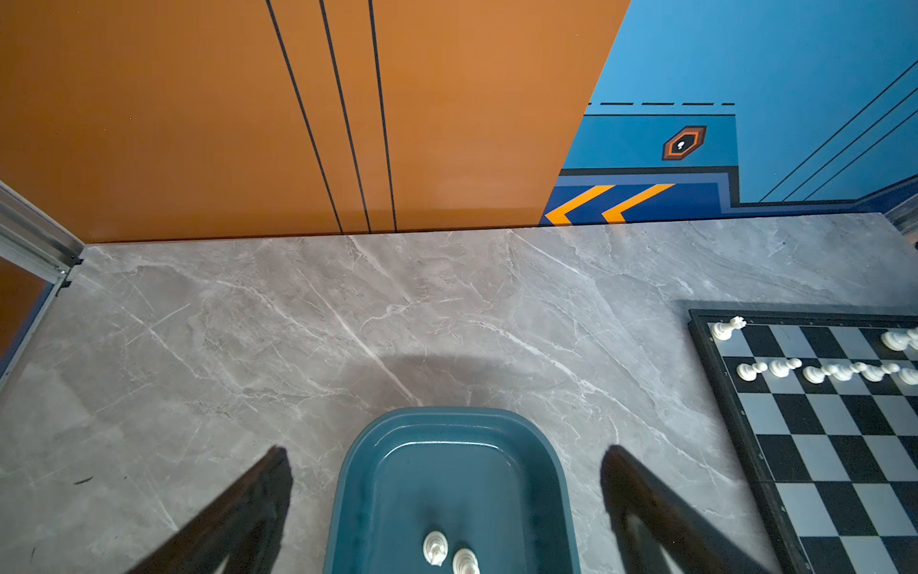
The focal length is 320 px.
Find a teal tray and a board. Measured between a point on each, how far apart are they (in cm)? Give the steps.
Teal tray: at (460, 473), depth ≈ 28.7 cm
Board: at (824, 441), depth ≈ 30.0 cm
Difference in the image plane ≈ 34.0 cm
Depth difference = 30.0 - 28.7 = 1.3 cm
Straight-line distance = √(difference in the image plane² + depth difference²) = √(34.0² + 1.3²) = 34.0 cm
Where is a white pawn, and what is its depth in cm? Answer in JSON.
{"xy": [722, 329], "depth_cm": 34.7}
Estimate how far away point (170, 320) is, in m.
0.347
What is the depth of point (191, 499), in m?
0.272
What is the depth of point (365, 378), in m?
0.328
